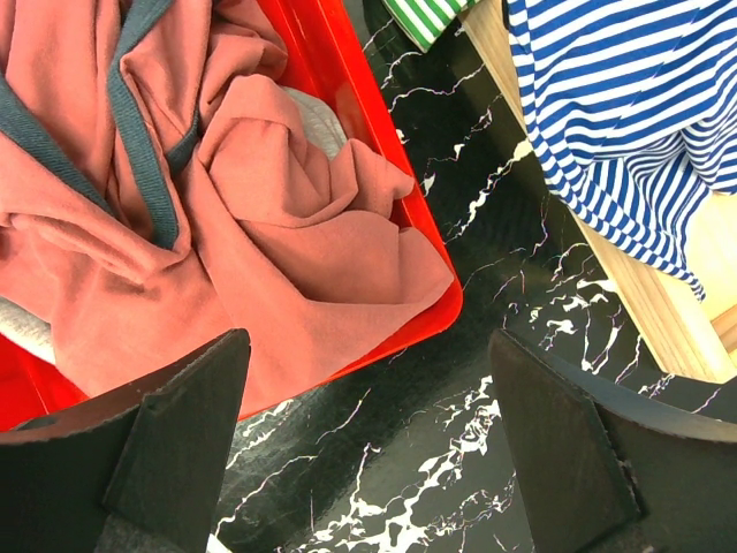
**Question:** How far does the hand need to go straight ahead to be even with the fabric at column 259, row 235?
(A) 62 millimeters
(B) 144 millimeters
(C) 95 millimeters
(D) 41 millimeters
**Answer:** A

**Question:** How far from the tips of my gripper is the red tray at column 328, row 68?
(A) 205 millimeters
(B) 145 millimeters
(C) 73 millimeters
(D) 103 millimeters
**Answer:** A

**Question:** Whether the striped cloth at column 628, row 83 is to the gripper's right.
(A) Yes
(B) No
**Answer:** A

